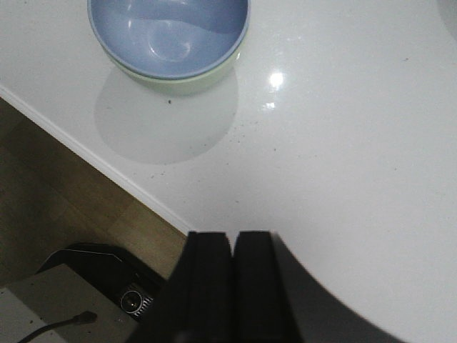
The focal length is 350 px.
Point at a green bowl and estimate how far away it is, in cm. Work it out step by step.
Position in the image: (187, 80)
Edges: (102, 46), (238, 46)
Apparent size = 238 − 102 = 136 px
True size ≈ 11.3 cm
Distance from the camera = focal length × true size / apparent size = 350 × 11.3 / 136 = 29.1 cm
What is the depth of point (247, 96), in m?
0.351
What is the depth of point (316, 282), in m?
0.086
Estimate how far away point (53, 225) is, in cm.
108.9
